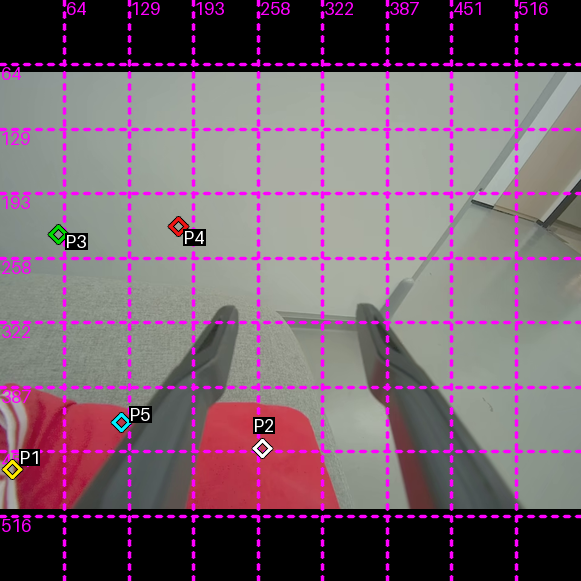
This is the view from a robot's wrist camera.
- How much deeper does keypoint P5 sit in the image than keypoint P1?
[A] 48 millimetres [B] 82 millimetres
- A
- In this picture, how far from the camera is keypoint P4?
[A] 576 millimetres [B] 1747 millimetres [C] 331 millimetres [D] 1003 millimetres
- A
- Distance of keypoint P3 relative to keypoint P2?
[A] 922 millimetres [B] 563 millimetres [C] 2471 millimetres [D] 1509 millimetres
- B
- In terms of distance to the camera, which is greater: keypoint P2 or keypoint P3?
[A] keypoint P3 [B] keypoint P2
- A
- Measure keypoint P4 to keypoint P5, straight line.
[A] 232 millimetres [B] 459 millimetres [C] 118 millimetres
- B
